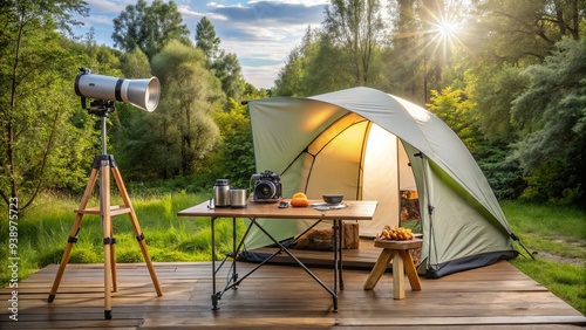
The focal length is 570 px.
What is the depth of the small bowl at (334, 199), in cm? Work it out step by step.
Edge pixels: (322, 197), (343, 197)
Actual span ≈ 15.0 cm
Apparent span = 343 − 322 = 21 px
Depth = focal length × actual span ÷ apparent span = 570 × 15.0 ÷ 21 = 407.1 cm
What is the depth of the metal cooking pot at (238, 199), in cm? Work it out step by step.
Edge pixels: (238, 188), (238, 208)
Actual span ≈ 13.0 cm
Apparent span = 208 − 188 = 20 px
Depth = focal length × actual span ÷ apparent span = 570 × 13.0 ÷ 20 = 370.5 cm
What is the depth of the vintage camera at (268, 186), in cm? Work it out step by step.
Edge pixels: (266, 170), (266, 201)
Actual span ≈ 23.1 cm
Apparent span = 201 − 170 = 31 px
Depth = focal length × actual span ÷ apparent span = 570 × 23.1 ÷ 31 = 424.7 cm
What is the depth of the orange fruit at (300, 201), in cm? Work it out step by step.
Edge pixels: (290, 202), (309, 202)
Actual span ≈ 13.3 cm
Apparent span = 309 − 290 = 19 px
Depth = focal length × actual span ÷ apparent span = 570 × 13.3 ÷ 19 = 399.0 cm
